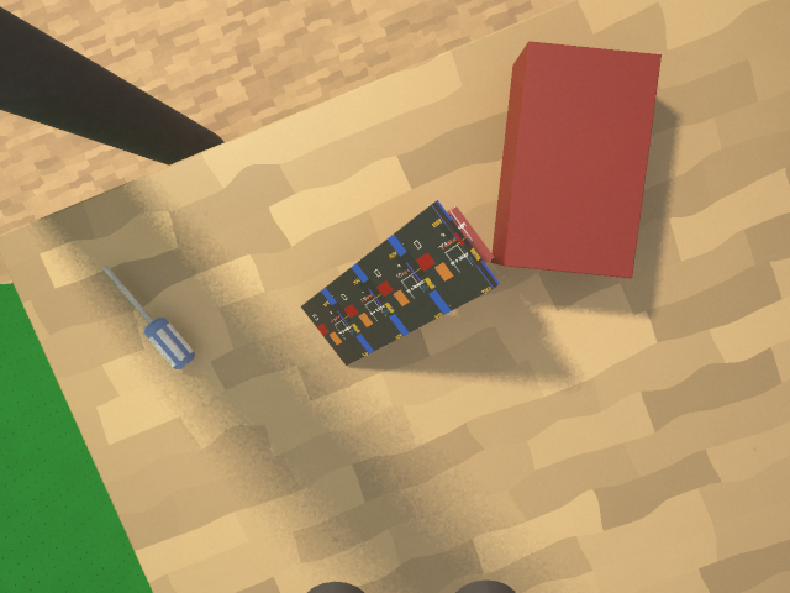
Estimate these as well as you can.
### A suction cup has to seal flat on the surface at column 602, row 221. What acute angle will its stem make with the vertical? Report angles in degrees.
0

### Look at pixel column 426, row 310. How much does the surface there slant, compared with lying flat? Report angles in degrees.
49

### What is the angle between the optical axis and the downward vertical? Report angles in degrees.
5

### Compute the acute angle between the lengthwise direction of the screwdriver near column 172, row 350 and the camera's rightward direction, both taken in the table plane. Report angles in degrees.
51

